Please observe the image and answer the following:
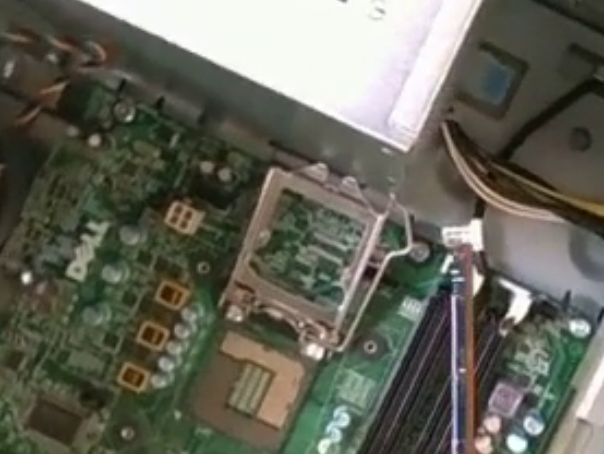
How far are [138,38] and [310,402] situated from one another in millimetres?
170

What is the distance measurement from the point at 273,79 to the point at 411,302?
156mm

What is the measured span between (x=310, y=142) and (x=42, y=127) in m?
0.108

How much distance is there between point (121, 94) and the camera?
1.203 feet

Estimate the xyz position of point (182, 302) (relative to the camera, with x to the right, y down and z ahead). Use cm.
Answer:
(-4.7, 3.1, 35.1)

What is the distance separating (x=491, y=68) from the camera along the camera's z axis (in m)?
0.356

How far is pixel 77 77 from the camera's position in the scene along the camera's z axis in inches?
14.47

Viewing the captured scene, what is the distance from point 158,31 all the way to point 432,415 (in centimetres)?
19.1

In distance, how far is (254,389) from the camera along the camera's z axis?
0.350 metres

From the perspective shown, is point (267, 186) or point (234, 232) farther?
point (234, 232)

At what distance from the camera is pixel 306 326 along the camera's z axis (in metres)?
0.346

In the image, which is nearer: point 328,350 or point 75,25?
point 75,25

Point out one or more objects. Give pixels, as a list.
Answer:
- ram [461, 424]

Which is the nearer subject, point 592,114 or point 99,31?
point 99,31

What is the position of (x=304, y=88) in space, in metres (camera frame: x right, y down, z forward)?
(0.001, -0.033, 0.212)

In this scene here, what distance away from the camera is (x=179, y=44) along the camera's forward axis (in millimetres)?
216

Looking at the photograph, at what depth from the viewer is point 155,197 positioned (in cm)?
36.1

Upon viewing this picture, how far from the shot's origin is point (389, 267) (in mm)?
348
